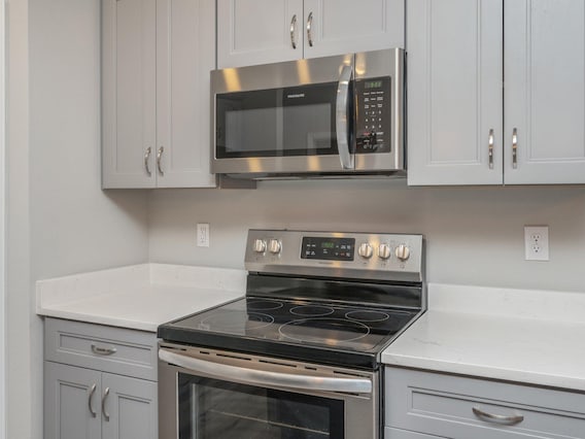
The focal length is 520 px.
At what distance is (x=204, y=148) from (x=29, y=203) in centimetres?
69

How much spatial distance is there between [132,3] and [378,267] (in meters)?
1.51

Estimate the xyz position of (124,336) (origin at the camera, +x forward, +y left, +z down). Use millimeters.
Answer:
(1860, 598, 416)

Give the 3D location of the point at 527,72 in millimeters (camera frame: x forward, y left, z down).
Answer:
(1545, -711, -443)

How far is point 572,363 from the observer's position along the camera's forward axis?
132 cm

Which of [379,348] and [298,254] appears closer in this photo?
[379,348]

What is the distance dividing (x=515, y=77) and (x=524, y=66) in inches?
1.6

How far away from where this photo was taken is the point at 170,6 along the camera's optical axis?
7.00 feet

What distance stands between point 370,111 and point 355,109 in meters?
0.05

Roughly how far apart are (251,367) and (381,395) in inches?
15.5

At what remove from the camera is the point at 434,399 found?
1392 millimetres

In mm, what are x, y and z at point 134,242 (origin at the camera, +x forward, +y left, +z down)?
(2538, 767, 113)

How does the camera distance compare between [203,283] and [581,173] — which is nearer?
[581,173]

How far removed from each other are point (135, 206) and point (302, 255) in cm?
93

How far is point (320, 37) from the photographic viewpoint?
184cm

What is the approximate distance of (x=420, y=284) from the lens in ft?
6.28

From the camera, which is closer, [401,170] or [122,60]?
[401,170]

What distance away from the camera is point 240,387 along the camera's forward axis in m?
1.60

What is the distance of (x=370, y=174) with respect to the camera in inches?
78.0

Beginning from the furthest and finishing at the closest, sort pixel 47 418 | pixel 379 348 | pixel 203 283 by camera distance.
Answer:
pixel 203 283 > pixel 47 418 > pixel 379 348

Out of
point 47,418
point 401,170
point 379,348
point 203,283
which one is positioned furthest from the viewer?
point 203,283

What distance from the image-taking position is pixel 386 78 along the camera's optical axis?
5.55 feet

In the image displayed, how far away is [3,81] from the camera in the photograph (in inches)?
78.4
